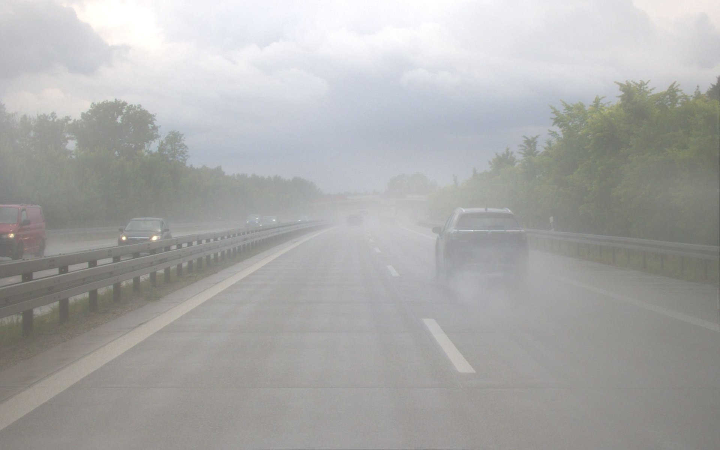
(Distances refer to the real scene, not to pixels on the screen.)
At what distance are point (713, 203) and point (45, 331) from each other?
1065 inches

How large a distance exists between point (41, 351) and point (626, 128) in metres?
41.5

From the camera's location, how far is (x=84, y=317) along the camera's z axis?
17.8 m

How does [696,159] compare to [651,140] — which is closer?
[696,159]

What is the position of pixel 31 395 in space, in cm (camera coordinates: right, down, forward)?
(-265, 141, 1043)

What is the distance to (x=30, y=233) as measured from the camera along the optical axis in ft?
141

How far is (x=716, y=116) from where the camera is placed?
127 feet

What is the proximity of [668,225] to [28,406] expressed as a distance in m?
37.6

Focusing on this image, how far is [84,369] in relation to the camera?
12074mm

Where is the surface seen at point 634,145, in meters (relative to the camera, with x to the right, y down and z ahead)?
(11.38, -3.05, 52.74)

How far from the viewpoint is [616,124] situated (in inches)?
2089

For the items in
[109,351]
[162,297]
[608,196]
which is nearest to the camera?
[109,351]

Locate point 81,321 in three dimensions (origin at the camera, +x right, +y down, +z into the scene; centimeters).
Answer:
(-372, 135, 1732)

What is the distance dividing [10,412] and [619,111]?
148 feet

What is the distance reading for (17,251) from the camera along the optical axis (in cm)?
4280

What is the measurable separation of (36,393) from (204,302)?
10.6 m

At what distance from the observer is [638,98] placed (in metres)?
46.2

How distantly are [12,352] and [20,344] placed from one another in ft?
2.83

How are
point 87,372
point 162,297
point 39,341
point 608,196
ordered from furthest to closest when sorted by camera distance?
point 608,196
point 162,297
point 39,341
point 87,372

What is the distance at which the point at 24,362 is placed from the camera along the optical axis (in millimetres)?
12600

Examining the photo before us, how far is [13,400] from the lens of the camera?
32.3 feet

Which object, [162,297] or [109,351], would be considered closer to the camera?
[109,351]

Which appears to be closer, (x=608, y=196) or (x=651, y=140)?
(x=651, y=140)
